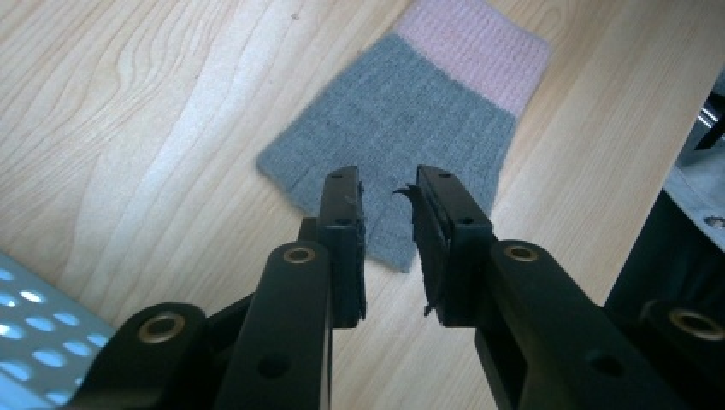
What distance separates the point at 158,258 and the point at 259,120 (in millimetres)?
81

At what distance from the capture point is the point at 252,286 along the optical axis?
174 millimetres

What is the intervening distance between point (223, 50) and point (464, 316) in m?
0.177

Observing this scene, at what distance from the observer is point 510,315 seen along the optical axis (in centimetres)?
6.6

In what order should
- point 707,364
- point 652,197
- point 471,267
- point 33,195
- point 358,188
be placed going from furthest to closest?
point 652,197 > point 33,195 > point 358,188 > point 471,267 > point 707,364

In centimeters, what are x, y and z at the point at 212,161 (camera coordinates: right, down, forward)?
(-7.2, -2.1, 18.0)

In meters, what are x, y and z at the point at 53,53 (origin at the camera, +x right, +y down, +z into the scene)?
(-0.147, -0.072, 0.176)

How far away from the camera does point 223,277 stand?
172mm

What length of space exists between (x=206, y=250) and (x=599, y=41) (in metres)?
0.262

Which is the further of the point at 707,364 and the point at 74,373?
the point at 74,373

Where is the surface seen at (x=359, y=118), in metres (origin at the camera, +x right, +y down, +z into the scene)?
(0.000, -0.043, 0.187)

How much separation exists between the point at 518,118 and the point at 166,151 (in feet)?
0.624

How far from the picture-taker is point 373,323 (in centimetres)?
18.1

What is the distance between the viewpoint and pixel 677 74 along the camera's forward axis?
238 mm

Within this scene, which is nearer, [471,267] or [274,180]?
[471,267]

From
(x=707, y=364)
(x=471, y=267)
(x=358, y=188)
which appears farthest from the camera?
(x=358, y=188)

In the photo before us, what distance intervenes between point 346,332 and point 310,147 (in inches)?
3.59

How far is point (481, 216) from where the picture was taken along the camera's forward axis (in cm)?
8.2

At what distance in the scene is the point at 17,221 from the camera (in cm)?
16.2

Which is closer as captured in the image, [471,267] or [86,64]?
[471,267]

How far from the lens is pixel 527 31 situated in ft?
0.667

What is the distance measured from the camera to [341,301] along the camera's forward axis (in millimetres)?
86

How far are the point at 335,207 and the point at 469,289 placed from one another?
36 mm
